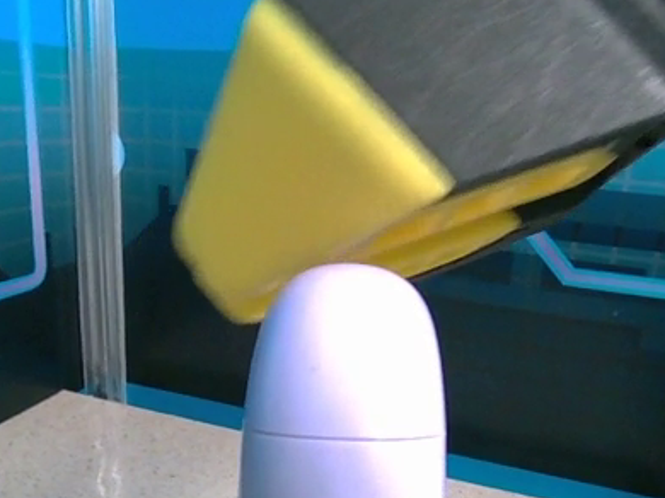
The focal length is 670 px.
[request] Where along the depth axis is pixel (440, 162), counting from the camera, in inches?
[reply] Looks like 3.2 in.
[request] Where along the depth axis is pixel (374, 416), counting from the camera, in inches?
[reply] Looks like 2.3 in.
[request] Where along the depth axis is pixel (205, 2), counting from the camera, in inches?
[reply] Looks like 28.5 in.
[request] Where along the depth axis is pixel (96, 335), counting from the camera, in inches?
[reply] Looks like 32.4 in.
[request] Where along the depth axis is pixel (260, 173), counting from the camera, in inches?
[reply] Looks like 3.6 in.
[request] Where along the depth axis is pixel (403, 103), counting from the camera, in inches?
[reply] Looks like 3.3 in.
